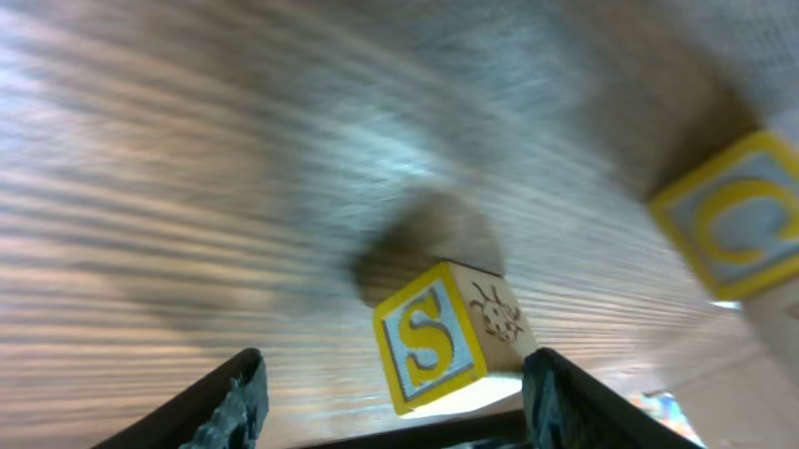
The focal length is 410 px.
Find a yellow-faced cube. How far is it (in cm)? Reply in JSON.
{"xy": [453, 334], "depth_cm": 9.1}
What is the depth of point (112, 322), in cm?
8.5
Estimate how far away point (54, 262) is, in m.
0.066
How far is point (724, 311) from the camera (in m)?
0.253
